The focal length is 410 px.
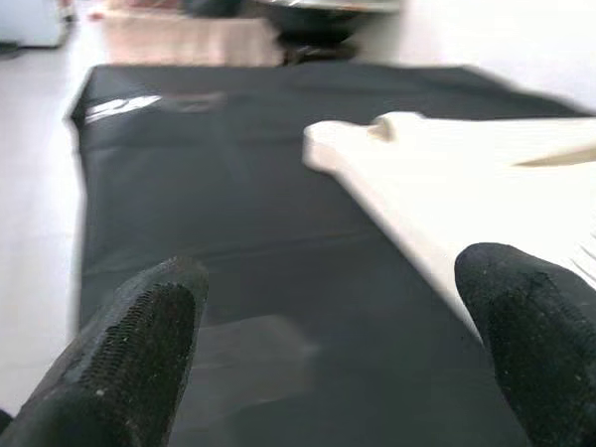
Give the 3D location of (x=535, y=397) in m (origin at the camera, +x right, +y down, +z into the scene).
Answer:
(0.042, 0.031, 0.070)

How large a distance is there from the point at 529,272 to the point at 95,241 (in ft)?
1.006

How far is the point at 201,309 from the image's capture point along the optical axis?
0.095 meters

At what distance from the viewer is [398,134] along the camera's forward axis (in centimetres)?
41.6

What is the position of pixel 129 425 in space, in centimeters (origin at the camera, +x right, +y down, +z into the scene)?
(-2.6, 3.1, 6.2)

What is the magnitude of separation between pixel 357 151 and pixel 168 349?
34.6 cm

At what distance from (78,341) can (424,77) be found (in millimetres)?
896

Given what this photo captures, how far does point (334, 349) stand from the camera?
242mm

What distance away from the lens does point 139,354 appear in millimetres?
67

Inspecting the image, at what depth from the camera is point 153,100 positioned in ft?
1.877

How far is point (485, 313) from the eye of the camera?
8.7 centimetres

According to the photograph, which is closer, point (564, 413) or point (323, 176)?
point (564, 413)

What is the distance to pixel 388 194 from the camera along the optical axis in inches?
13.69

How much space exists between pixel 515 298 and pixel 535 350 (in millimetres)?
10

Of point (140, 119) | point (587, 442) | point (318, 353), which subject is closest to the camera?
point (587, 442)

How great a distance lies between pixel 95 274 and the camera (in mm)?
281

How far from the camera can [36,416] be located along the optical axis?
0.056 meters

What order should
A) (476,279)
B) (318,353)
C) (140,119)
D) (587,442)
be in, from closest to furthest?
(587,442)
(476,279)
(318,353)
(140,119)

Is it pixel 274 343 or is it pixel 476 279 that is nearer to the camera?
pixel 476 279

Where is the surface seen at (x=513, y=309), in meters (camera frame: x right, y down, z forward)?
(0.042, 0.017, 0.077)

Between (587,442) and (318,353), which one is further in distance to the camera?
(318,353)
